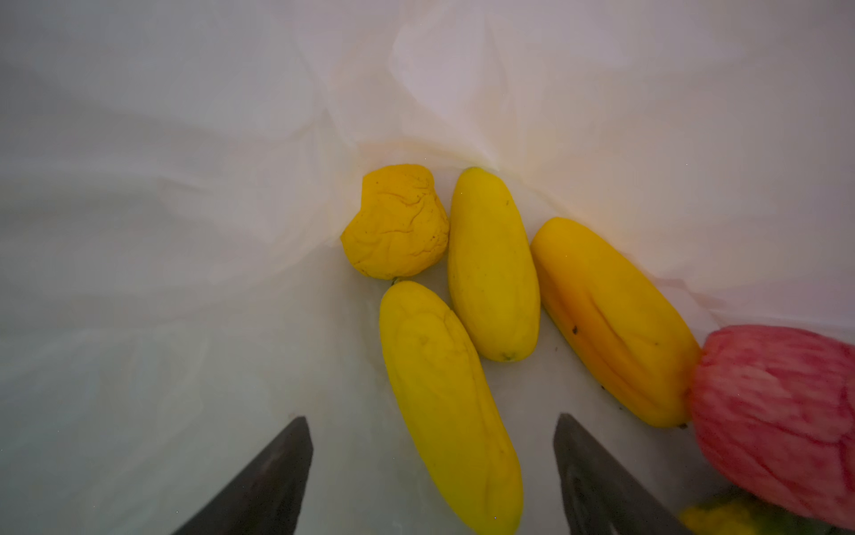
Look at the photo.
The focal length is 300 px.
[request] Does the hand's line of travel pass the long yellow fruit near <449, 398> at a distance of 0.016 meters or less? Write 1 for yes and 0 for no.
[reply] 0
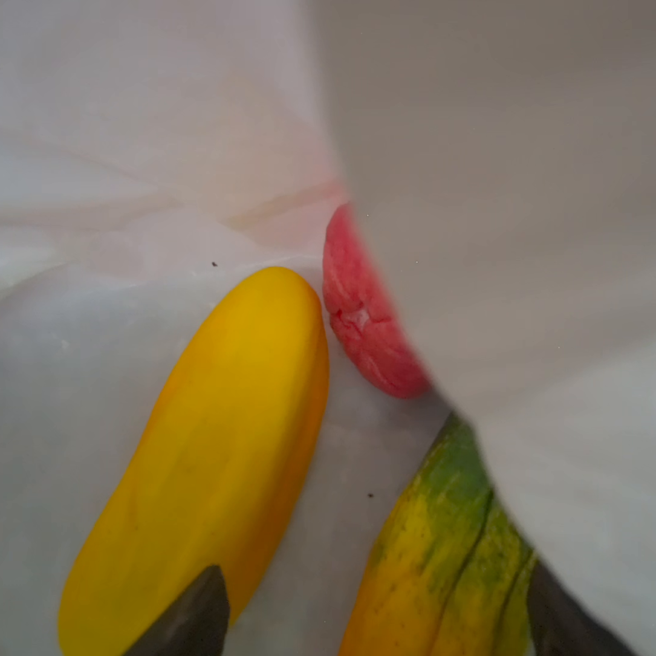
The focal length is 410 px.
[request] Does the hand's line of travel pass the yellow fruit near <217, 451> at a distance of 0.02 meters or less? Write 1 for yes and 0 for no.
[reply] 0
